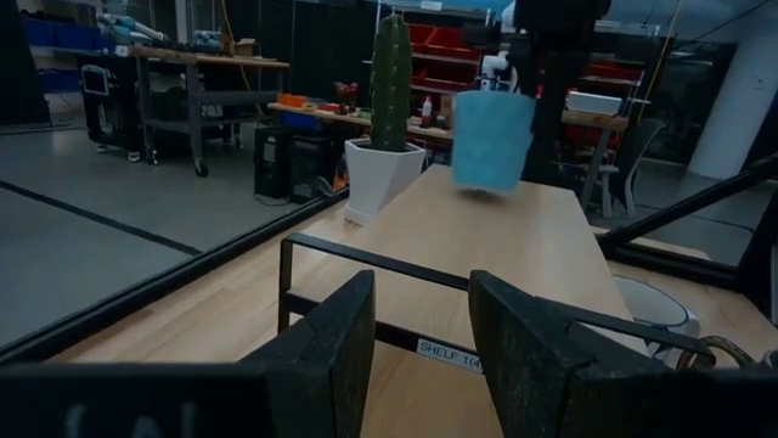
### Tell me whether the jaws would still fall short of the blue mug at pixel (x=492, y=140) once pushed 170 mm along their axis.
yes

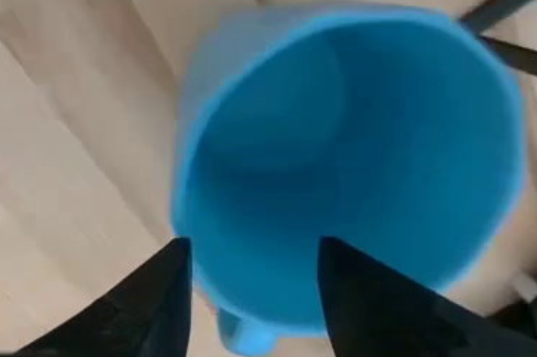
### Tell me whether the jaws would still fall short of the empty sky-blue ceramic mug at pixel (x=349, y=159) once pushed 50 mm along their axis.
yes

